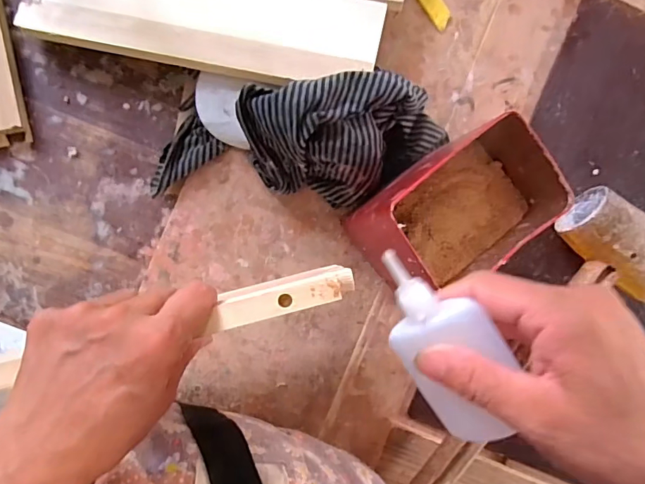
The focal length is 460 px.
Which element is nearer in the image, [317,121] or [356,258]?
[317,121]

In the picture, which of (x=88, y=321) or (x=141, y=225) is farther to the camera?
(x=141, y=225)

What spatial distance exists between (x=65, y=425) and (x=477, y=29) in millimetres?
470

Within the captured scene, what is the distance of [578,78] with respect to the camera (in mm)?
463

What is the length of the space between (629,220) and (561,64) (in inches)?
6.64

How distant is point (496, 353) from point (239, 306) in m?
0.136

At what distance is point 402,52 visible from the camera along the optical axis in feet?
1.462

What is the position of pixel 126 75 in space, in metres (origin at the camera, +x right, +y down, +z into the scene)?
(-0.191, -0.162, 0.440)

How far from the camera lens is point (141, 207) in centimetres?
44.0

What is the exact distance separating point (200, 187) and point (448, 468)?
339mm

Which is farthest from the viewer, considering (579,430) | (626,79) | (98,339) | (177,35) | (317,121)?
(626,79)

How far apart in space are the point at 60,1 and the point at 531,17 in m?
0.442

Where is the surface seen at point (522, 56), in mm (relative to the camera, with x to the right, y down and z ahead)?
(194, -180, 463)

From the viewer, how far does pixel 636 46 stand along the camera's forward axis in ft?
1.525

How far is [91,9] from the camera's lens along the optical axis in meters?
0.407

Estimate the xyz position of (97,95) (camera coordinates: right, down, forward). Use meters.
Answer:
(-0.220, -0.142, 0.439)

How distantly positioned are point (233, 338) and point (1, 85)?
315 mm

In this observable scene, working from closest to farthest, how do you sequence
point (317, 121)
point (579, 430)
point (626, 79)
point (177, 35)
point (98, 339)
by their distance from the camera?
1. point (579, 430)
2. point (98, 339)
3. point (317, 121)
4. point (177, 35)
5. point (626, 79)

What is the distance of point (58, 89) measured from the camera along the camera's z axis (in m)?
0.432

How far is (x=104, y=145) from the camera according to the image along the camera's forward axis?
43.8 centimetres

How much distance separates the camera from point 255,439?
34.3 centimetres

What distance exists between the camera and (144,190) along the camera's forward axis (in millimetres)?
440

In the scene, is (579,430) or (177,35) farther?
(177,35)
